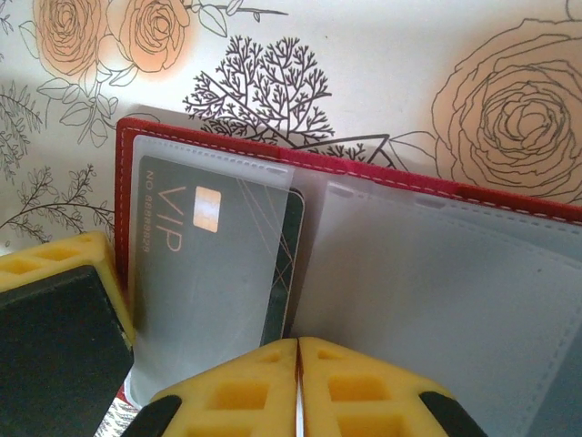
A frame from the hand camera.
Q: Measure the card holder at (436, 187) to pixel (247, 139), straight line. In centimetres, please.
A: 5.2
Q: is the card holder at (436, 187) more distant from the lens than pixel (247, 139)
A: No
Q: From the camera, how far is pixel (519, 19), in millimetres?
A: 69
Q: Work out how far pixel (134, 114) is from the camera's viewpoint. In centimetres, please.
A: 11.6
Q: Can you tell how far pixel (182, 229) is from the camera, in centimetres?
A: 10.2
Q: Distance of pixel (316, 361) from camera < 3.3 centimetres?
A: No
